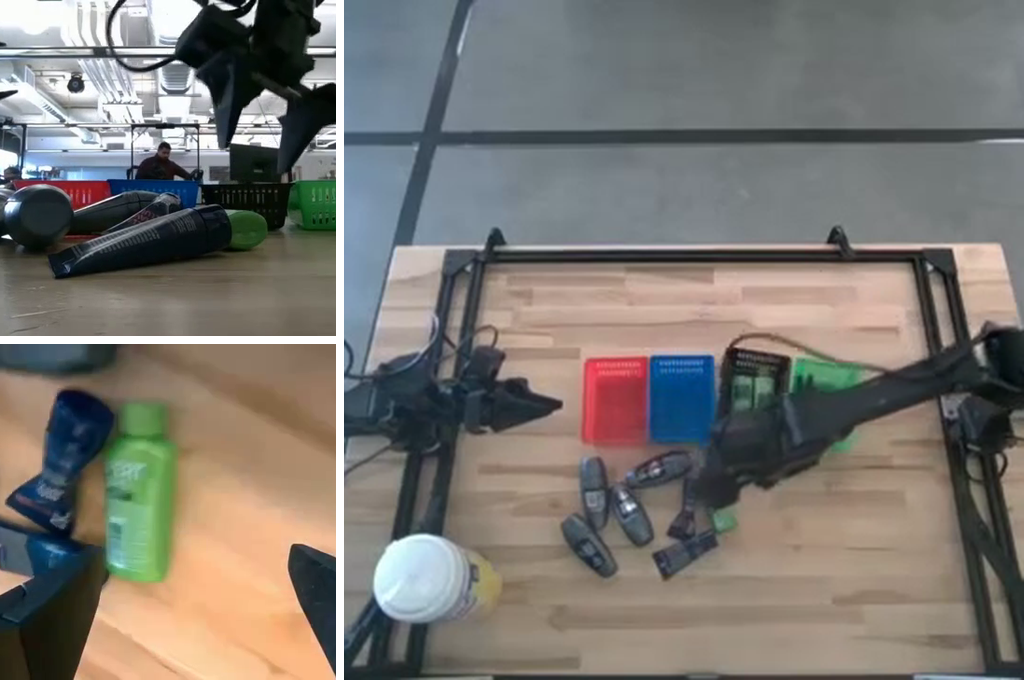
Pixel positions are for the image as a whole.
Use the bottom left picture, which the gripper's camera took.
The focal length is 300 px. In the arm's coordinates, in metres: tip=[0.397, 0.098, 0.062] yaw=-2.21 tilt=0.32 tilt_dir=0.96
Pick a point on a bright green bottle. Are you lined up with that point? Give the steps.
Bright green bottle: pixel (139, 492)
Going straight down, the gripper lands at: (234, 504)
Error right in the picture ≈ -0.048 m
Error up in the picture ≈ 0.008 m
Picture right, in the arm's axes = (cos(yaw), sin(yaw)) = (cos(-2.21), sin(-2.21)) = (-0.597, -0.803)
Picture up, in the arm's axes = (-sin(yaw), cos(yaw)) = (0.803, -0.597)
Move = error right · picture right + error up · picture up = -0.048 · (-0.597, -0.803) + 0.008 · (0.803, -0.597) = (0.035, 0.034) m
New position = tip + move = (0.397, 0.098) + (0.035, 0.034) = (0.432, 0.132) m
Distance to move = √(0.035² + 0.034²) = 0.049 m
Lined up (within 0.02 m)? 0.049 ≥ 0.02, so no
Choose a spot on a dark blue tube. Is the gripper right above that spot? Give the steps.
Dark blue tube: pixel (64, 455)
Going straight down, the gripper lands at: (234, 504)
Error right in the picture ≈ -0.093 m
Error up in the picture ≈ 0.026 m
Picture right, in the arm's axes = (cos(yaw), sin(yaw)) = (cos(-2.21), sin(-2.21)) = (-0.597, -0.803)
Picture up, in the arm's axes = (-sin(yaw), cos(yaw)) = (0.803, -0.597)
Move = error right · picture right + error up · picture up = -0.093 · (-0.597, -0.803) + 0.026 · (0.803, -0.597) = (0.076, 0.059) m
New position = tip + move = (0.397, 0.098) + (0.076, 0.059) = (0.473, 0.157) m
Distance to move = √(0.076² + 0.059²) = 0.096 m
Lined up (within 0.02 m)? 0.096 ≥ 0.02, so no
